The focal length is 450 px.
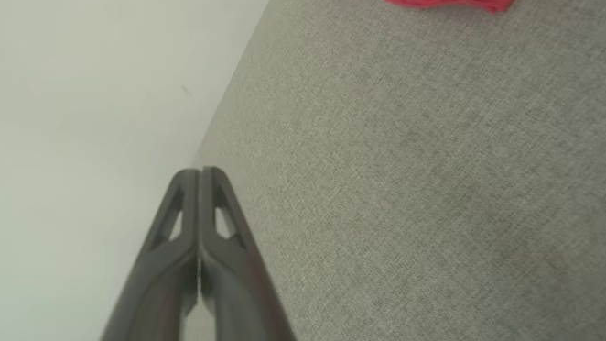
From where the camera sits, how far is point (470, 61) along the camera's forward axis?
0.218 meters

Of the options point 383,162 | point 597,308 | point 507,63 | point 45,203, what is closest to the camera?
point 597,308

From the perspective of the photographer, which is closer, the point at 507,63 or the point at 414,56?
the point at 507,63

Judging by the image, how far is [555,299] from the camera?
0.530 ft

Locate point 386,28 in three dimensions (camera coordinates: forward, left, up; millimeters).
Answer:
(279, -48, 83)

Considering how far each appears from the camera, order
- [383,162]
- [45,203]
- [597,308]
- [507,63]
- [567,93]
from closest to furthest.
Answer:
[597,308], [567,93], [507,63], [383,162], [45,203]

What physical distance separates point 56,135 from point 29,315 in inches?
13.45

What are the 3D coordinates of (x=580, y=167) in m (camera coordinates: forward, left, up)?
(0.167, -0.091, 0.001)

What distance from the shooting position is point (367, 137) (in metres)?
0.260

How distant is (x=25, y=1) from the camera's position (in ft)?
1.592

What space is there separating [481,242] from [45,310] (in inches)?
29.14

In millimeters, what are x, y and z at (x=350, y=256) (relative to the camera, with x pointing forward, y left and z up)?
(241, -23, -44)

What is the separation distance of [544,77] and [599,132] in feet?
0.103

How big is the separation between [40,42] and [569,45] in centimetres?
54.4

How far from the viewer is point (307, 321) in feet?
0.827

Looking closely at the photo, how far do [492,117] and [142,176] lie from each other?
21.04 inches

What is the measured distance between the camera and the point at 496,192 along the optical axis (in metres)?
0.189

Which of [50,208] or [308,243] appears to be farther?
[50,208]

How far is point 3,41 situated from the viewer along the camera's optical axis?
49.7 centimetres

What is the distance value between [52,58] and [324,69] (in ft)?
1.271

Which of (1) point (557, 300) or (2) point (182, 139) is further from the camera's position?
(2) point (182, 139)

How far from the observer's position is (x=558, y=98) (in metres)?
0.180

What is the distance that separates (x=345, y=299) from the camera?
234mm
